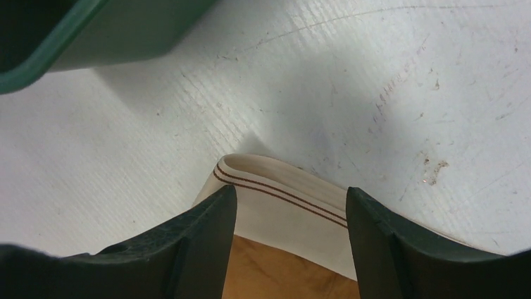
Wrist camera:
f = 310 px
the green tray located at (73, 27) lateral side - left
